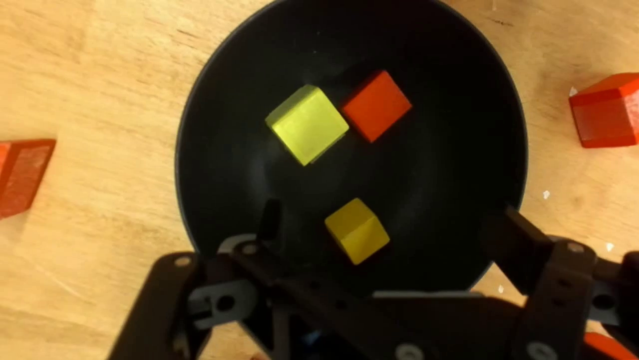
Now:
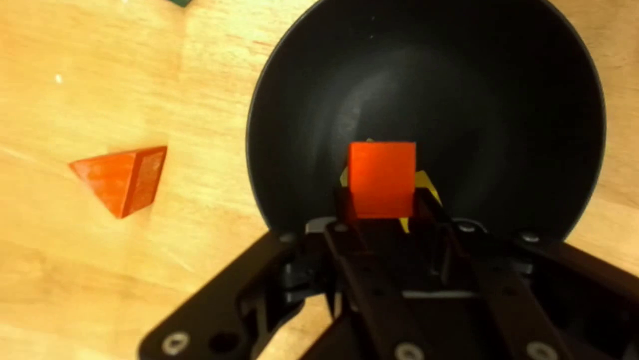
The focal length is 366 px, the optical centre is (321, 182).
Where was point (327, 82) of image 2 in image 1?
[261, 82]
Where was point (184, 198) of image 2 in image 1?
[74, 204]
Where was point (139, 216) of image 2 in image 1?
[7, 225]
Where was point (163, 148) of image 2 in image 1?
[51, 141]
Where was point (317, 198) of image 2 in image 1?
[241, 210]
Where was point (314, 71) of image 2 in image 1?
[248, 67]
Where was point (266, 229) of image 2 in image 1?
[177, 244]
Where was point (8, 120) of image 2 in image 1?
out of view
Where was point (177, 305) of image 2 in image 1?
[52, 339]
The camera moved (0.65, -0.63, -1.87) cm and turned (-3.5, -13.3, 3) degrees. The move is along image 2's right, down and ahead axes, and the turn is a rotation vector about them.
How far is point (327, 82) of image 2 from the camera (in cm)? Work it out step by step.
Match in image 1: (261, 82)
Lens distortion: small
With the camera's turn undone = (261, 82) rotated by (3.5, 13.3, -3) degrees = (340, 60)
Parallax in y = 60 - 82 = -22 px
Pixels from centre = 60 - 182 = -122 px
Depth = (focal length × move down - pixels from centre × move ahead) / parallax = (366 × (-0.63) - (-122) × (-1.87)) / (-22) = (-230.58 - 228.14) / (-22) = -458.72 / (-22) = 20.9 cm
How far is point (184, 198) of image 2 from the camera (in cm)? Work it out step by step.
Match in image 1: (74, 204)
Lens distortion: small
With the camera's turn undone = (74, 204) rotated by (3.5, 13.3, -3) degrees = (184, 190)
Parallax in y = 190 - 198 = -8 px, too small to triangulate
Depth by eye ≈ 26.5 cm
